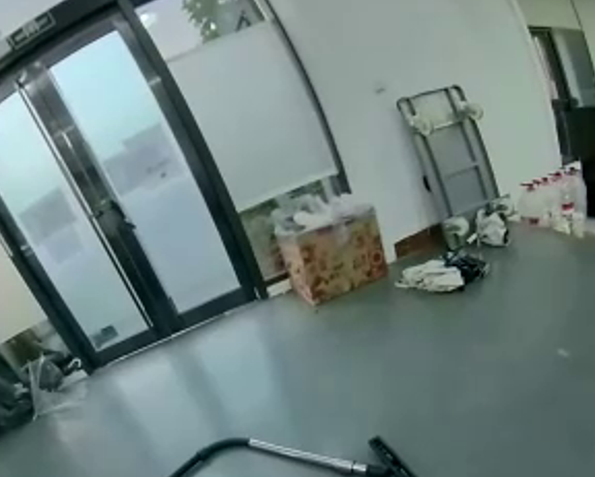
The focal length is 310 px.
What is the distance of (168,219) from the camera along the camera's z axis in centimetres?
215.3

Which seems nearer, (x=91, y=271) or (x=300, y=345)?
(x=300, y=345)

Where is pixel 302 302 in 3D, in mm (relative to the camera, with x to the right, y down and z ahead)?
(46, 432, 2213)

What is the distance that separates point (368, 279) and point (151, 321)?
1.607m

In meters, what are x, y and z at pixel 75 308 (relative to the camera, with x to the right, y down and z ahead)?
(-1.663, 0.450, 1.945)

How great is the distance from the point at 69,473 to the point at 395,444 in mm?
1503

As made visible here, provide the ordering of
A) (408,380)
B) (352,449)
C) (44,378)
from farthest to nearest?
(44,378)
(408,380)
(352,449)

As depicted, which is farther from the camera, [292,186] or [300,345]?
[292,186]

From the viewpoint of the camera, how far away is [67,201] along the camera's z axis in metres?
1.861

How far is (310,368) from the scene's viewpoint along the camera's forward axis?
4.807ft

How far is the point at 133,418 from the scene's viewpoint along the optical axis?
4.307 feet

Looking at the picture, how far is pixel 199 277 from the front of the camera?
7.492 feet

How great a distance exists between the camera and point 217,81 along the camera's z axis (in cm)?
217.7

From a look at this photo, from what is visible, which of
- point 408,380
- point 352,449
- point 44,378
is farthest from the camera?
point 44,378

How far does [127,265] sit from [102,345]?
728 millimetres

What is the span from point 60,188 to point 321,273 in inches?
73.60

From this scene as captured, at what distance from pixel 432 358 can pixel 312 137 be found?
1.706 meters

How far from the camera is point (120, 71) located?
193.5 centimetres

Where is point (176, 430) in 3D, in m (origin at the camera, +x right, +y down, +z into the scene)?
(-0.515, 0.874, 1.179)

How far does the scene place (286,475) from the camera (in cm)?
88.1

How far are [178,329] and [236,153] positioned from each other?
138.0 centimetres

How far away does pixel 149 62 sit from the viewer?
198.5cm
